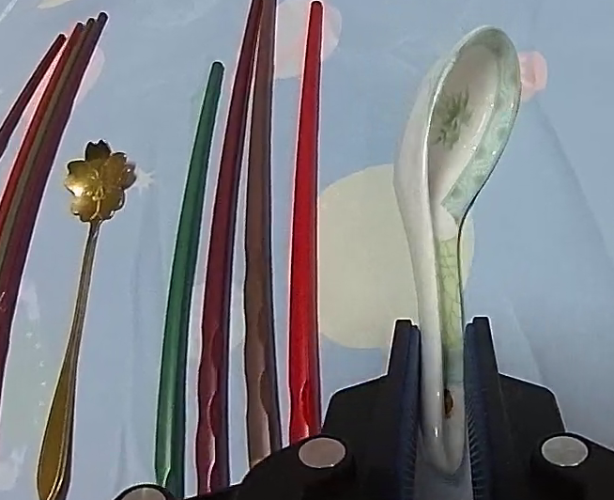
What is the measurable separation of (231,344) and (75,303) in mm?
61

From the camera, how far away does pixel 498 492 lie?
0.224ft

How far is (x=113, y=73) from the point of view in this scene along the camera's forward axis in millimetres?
229

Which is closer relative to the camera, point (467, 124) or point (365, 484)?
point (365, 484)

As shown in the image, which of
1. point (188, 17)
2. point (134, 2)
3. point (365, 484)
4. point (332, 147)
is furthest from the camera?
point (134, 2)

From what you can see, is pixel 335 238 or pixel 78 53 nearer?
pixel 335 238

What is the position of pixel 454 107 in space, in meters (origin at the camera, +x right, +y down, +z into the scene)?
(0.039, -0.039, 0.151)

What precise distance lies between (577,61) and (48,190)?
0.195 metres

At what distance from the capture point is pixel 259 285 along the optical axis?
0.527 ft

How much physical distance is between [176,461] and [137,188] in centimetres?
9.2

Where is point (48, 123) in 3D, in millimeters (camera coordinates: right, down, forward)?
(-112, -50, 227)

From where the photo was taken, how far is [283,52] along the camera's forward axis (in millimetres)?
201

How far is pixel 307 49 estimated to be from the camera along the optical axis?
0.198 m

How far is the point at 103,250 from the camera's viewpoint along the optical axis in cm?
18.7

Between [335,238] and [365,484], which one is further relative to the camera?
[335,238]

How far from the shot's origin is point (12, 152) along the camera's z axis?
0.229 metres

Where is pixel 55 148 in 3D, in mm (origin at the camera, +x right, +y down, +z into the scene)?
(-103, -37, 218)

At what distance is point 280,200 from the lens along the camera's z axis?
17.2cm

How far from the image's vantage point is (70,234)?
0.195 m

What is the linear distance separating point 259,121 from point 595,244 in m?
0.111

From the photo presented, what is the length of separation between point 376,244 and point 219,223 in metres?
0.050

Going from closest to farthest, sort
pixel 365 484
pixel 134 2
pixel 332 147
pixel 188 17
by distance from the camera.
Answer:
pixel 365 484 → pixel 332 147 → pixel 188 17 → pixel 134 2

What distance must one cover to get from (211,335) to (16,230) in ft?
0.333
